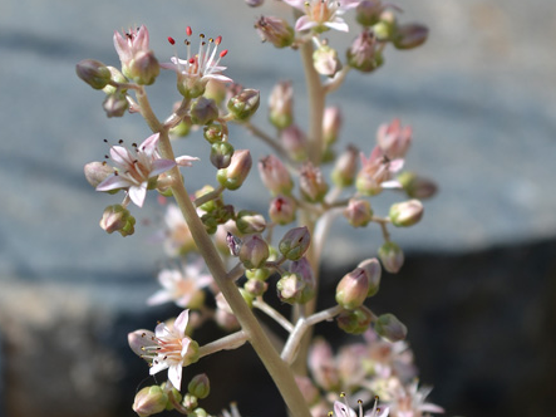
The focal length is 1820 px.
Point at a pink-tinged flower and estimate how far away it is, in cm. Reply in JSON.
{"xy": [136, 170], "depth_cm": 23.2}
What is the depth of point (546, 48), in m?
0.438
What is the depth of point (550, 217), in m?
0.379
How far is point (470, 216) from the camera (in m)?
0.375
